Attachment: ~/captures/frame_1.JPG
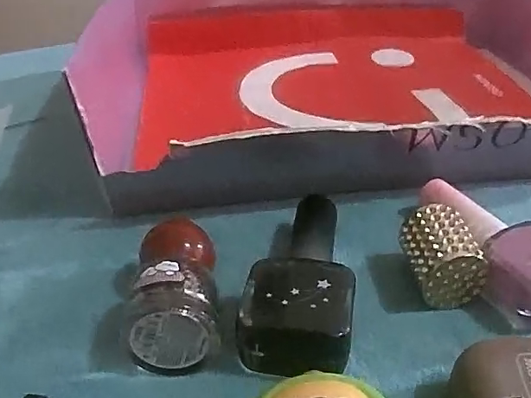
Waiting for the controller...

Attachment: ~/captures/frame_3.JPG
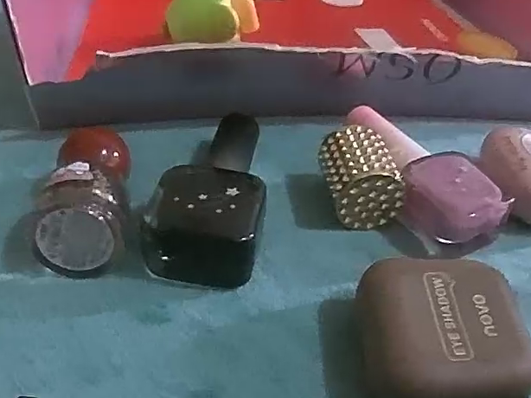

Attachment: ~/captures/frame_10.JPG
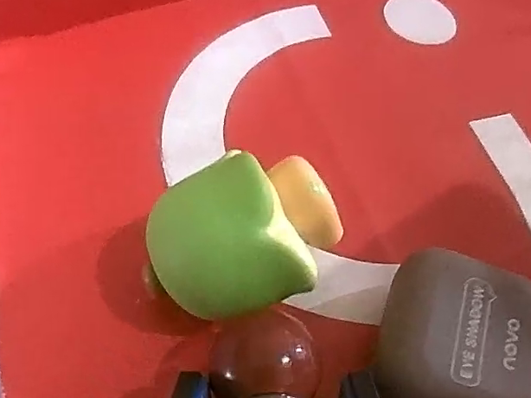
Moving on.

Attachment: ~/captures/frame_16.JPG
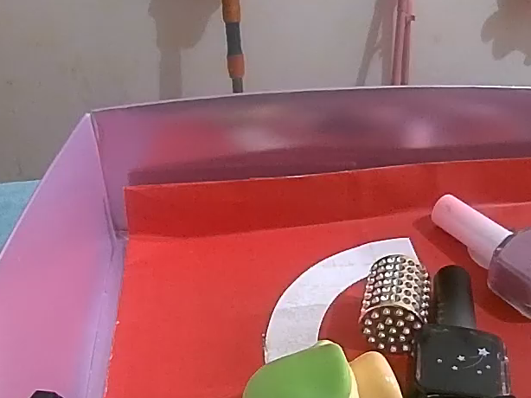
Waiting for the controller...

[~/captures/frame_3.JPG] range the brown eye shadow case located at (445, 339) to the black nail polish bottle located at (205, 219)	0.075 m
